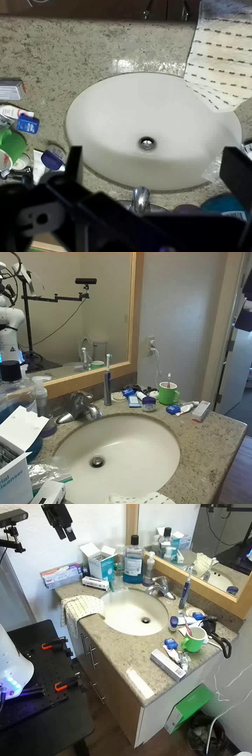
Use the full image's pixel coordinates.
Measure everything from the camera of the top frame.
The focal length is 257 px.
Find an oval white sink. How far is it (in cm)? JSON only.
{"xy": [115, 116], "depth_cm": 63.0}
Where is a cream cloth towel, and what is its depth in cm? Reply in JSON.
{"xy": [241, 66], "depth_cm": 46.1}
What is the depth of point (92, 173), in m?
0.721
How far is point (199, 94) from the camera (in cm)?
53.4
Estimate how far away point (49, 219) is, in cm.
11.5
